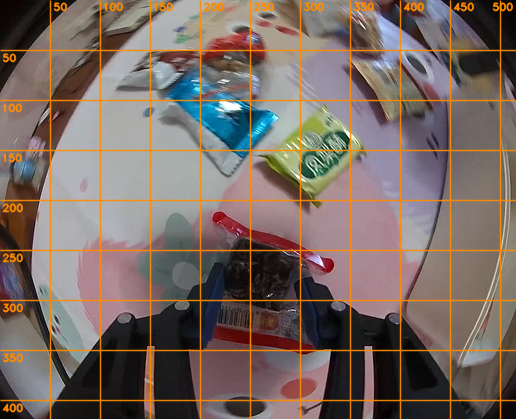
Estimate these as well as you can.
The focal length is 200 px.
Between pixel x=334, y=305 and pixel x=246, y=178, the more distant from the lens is pixel x=246, y=178.
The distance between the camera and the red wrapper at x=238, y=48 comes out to 0.107 metres.
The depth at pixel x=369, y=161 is 0.134 metres.
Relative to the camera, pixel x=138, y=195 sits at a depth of 0.131 metres.
